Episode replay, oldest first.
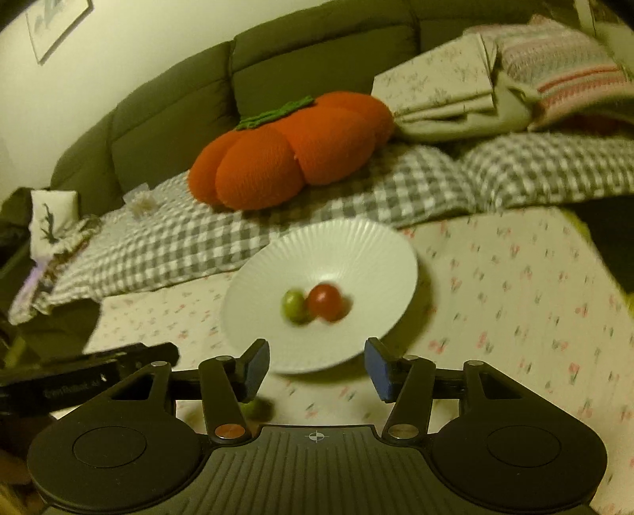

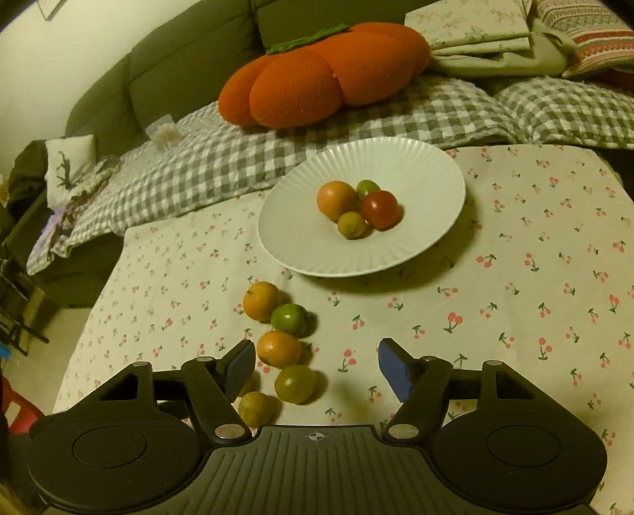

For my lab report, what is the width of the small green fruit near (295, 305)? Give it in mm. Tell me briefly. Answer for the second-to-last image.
26 millimeters

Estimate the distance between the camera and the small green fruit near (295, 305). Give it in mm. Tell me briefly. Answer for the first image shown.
It's roughly 301 millimeters from the lens.

